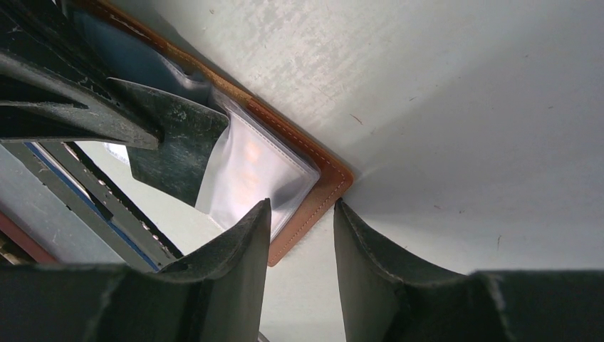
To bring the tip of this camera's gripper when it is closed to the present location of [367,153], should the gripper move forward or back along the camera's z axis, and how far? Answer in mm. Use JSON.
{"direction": "back", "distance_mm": 25}

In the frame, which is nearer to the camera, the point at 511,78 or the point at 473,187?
the point at 511,78

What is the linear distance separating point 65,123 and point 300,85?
0.111 metres

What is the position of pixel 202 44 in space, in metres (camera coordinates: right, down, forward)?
(-0.043, -0.054, 0.130)

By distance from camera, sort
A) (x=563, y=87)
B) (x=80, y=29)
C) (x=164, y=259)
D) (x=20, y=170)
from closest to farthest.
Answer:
(x=563, y=87) → (x=80, y=29) → (x=164, y=259) → (x=20, y=170)

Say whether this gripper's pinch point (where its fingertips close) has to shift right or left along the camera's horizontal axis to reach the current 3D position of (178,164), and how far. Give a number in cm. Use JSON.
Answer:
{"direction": "left", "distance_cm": 6.7}

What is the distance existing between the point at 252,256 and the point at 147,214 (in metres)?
0.211

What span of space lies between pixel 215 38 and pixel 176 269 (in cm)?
9.5

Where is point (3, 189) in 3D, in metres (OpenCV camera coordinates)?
(-0.436, 0.027, 0.440)

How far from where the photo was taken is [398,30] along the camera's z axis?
0.093 meters

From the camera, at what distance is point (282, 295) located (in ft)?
0.776

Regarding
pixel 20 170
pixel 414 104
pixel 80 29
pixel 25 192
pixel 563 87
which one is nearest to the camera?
pixel 563 87

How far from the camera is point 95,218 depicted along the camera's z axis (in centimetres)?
31.9

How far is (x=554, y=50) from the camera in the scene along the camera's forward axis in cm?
7.9

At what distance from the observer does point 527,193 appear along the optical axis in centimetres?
10.4

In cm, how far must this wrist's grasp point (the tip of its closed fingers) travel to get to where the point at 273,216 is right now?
2.3

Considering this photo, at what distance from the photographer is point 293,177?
0.141 m

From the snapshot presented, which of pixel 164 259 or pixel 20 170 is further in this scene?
pixel 20 170

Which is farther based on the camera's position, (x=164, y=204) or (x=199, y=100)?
(x=164, y=204)

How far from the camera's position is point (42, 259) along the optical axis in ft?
1.834

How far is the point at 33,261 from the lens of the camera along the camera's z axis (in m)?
0.545

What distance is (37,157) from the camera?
29.1 centimetres

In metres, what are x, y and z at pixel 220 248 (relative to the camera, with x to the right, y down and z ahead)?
(-0.024, 0.022, 0.087)

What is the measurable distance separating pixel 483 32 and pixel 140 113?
140 millimetres

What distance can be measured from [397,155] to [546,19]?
0.193ft

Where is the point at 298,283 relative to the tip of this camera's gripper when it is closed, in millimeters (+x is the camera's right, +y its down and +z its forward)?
(-3, 61, 65)

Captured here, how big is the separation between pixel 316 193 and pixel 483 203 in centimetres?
7.0
